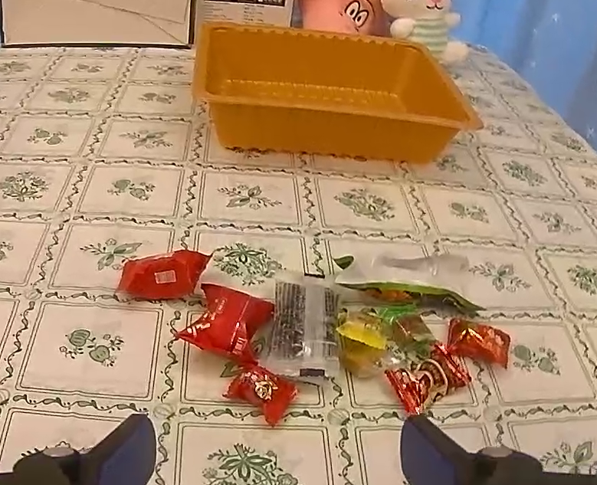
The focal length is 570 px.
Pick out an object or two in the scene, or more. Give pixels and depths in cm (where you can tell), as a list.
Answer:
- orange tray (333, 98)
- white box (100, 2): 68.5 cm

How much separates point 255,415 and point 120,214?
0.702ft

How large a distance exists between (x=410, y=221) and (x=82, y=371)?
0.300 meters

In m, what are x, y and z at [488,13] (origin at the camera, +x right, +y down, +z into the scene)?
(0.353, -0.430, 0.966)

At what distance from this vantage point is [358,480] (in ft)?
0.963

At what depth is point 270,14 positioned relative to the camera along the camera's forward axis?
0.747 m

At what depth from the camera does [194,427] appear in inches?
12.02

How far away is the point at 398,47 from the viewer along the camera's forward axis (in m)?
0.659

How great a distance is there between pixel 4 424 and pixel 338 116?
0.370 m

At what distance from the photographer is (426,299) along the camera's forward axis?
40.3 centimetres

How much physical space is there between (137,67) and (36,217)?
0.316 metres

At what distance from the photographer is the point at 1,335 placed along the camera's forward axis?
13.09 inches

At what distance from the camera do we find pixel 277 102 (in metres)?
0.488

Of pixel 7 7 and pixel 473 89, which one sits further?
pixel 473 89

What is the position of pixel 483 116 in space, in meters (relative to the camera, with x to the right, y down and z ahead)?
(0.236, -0.162, 0.692)

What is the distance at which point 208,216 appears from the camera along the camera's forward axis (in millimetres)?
460

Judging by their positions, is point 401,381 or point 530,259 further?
point 530,259

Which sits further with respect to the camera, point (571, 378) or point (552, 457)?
point (571, 378)
